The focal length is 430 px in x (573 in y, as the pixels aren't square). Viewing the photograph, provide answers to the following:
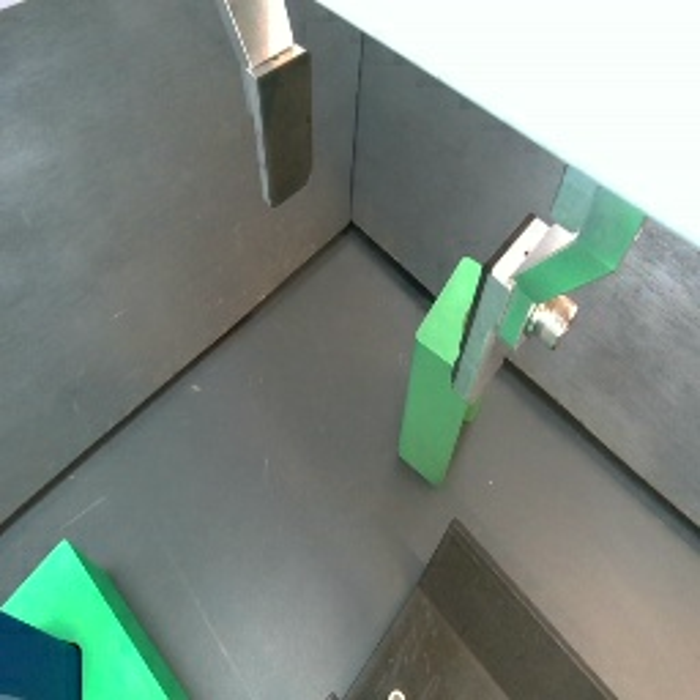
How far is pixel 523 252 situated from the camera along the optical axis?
117mm

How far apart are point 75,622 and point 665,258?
1.265ft

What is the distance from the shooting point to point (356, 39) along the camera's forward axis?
40.2cm

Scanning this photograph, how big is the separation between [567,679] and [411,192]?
0.286 meters

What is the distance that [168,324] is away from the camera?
1.067 ft

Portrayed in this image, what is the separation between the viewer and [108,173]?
0.300 m

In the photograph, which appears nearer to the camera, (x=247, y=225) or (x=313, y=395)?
(x=313, y=395)

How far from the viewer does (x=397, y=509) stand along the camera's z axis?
0.289 m

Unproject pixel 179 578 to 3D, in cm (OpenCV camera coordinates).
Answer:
(-10.3, 10.7, 26.9)

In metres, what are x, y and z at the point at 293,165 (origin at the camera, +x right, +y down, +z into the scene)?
(-0.020, -0.059, 0.178)

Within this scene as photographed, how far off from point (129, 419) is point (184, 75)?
0.201 metres

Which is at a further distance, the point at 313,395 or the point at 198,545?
the point at 313,395

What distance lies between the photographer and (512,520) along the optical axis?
285 mm

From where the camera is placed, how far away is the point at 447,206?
0.360 meters

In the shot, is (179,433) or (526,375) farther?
(526,375)

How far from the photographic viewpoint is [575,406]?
307mm

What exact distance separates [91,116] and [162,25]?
0.075 metres

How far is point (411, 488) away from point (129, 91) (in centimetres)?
29.2

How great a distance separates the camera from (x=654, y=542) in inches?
10.93

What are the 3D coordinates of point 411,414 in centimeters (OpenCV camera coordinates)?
(4.3, 2.9, 26.7)

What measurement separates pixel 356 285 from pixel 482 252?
0.108m

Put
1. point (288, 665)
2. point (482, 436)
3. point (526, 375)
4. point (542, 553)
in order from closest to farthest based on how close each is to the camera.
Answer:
point (288, 665) < point (542, 553) < point (482, 436) < point (526, 375)

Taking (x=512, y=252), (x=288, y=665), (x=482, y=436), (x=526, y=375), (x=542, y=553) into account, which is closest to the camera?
(x=512, y=252)
